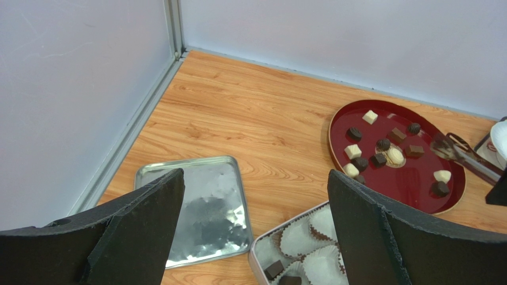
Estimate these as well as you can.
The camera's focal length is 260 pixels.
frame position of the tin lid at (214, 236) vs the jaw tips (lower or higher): lower
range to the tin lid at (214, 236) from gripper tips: 310 millimeters
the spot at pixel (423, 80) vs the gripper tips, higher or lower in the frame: higher
